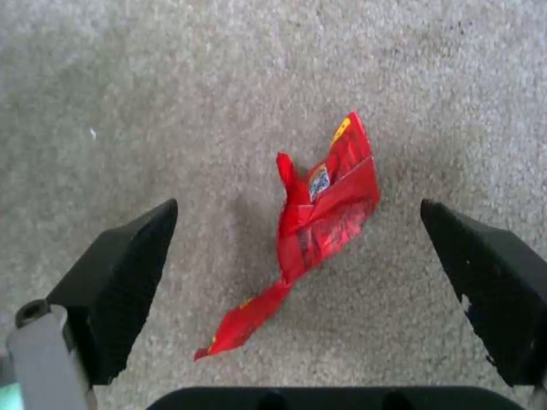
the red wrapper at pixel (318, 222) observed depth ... 14.3 cm
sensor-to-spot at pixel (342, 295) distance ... 14.8 cm
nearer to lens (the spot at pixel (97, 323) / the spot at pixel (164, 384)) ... the spot at pixel (97, 323)
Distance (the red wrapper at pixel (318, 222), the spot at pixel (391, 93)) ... 7.5 cm
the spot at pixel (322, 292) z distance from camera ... 15.0 cm
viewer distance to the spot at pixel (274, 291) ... 15.0 cm
